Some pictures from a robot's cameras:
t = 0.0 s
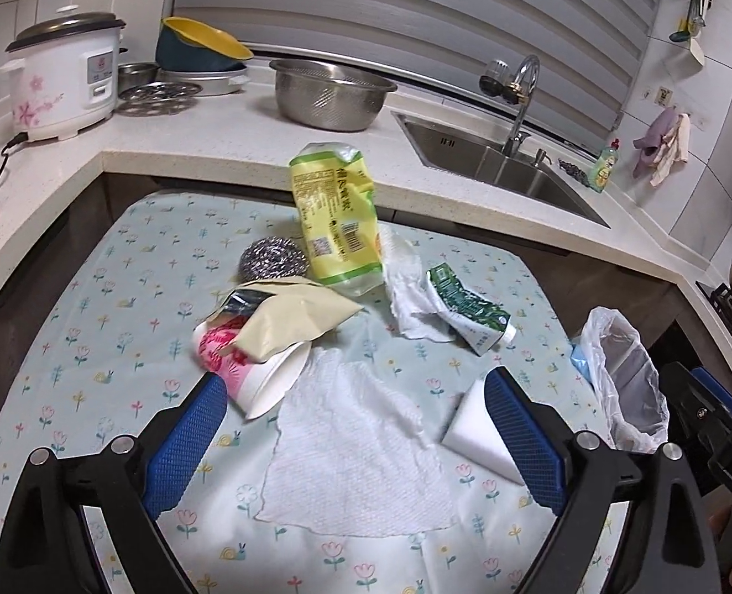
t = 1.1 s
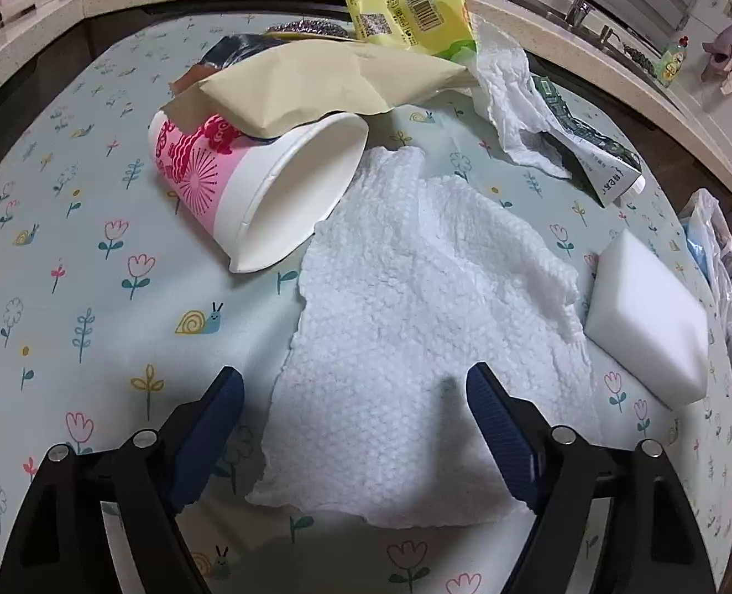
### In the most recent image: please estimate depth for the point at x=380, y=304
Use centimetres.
14.1 cm

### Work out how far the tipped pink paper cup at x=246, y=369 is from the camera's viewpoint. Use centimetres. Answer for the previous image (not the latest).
25.1 cm

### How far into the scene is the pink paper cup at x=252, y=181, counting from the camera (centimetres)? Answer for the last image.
10.4 cm

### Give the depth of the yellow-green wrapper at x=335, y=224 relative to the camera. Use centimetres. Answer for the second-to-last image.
37.5 cm

